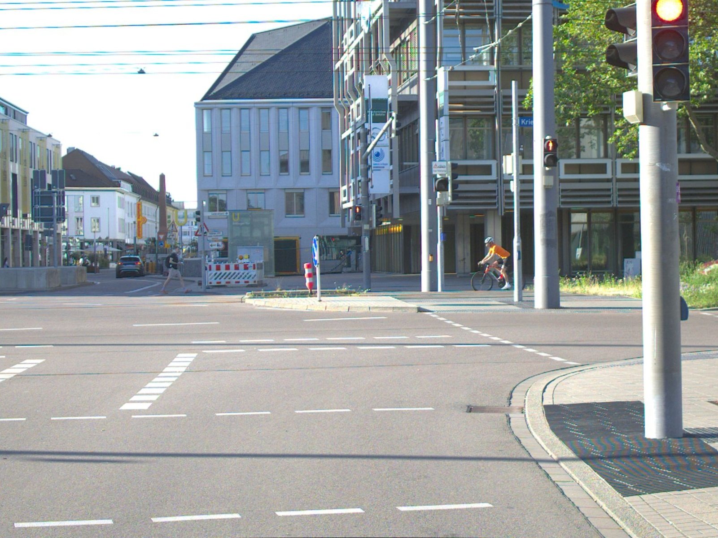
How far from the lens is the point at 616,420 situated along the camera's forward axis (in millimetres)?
12764

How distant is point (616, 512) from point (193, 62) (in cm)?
2946

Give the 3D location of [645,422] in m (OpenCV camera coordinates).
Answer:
(2.37, 1.26, 12.73)

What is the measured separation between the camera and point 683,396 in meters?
14.3

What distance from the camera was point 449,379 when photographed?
16662 mm

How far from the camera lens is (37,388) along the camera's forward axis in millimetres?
15695

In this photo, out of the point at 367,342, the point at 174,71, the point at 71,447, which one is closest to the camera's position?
the point at 71,447

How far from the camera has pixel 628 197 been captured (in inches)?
2609

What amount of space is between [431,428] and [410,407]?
4.55 feet

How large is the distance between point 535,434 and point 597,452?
109 cm

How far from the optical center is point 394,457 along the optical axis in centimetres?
1075

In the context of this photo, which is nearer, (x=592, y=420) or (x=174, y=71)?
(x=592, y=420)

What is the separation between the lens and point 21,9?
33724mm

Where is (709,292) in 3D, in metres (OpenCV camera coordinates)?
(6.95, 0.45, 30.49)

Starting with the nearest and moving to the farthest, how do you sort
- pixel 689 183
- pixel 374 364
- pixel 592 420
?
1. pixel 592 420
2. pixel 374 364
3. pixel 689 183

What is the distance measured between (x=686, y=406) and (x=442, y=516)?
5688mm

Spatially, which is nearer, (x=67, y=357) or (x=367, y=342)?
(x=67, y=357)

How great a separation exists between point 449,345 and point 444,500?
40.5 ft

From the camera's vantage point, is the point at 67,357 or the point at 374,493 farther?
the point at 67,357

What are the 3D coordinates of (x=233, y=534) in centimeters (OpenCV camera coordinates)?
(-65, 137, 801)

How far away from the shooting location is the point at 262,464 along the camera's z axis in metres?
10.3

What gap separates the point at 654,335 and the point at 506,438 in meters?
12.4

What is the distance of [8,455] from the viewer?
1077cm
